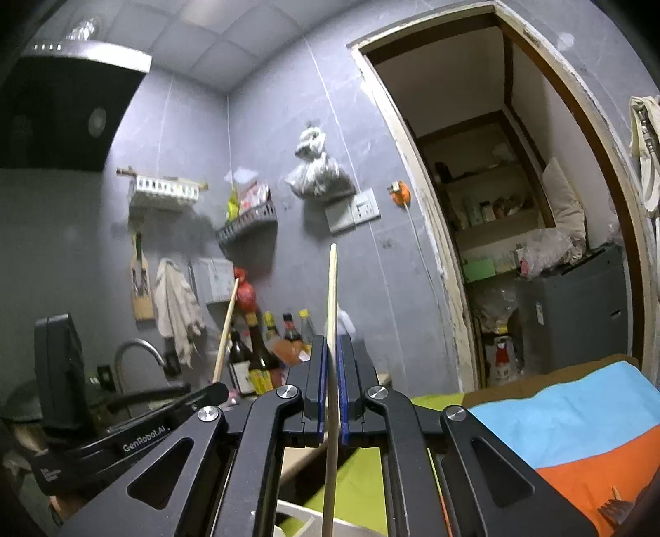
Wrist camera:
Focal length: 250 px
Out of the surface at <444, 265> and the surface at <422, 109>, the one further from the camera is the surface at <422, 109>.
The depth at the surface at <472, 150> is 161.4 centimetres.
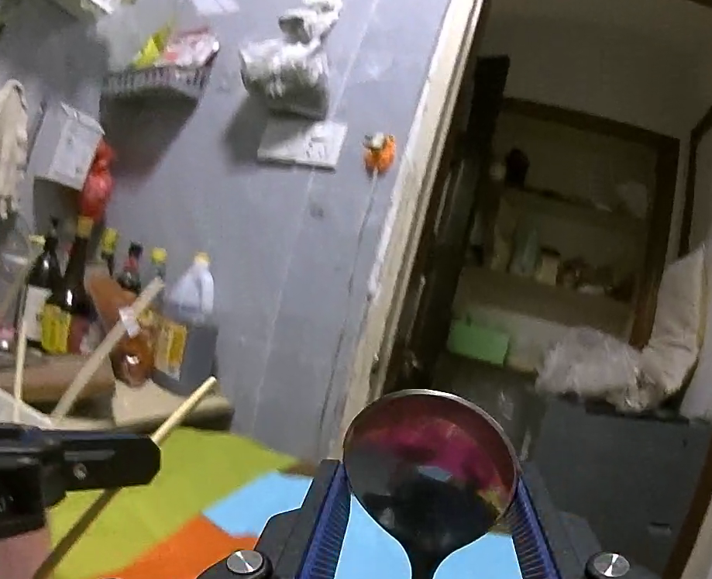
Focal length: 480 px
Out of the surface at <75, 267> and the surface at <503, 184>, the one further from the camera is the surface at <503, 184>.
The depth at the surface at <707, 421> is 94.9 centimetres.
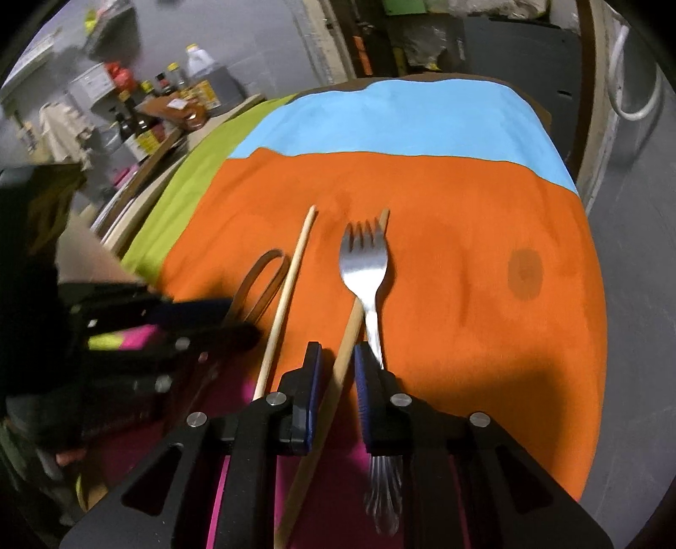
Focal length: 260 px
Out of the surface at <460, 265> and the surface at <354, 475>, the one further from the camera is the surface at <460, 265>.
The depth at the surface at <189, 177> is 29.5 centimetres.
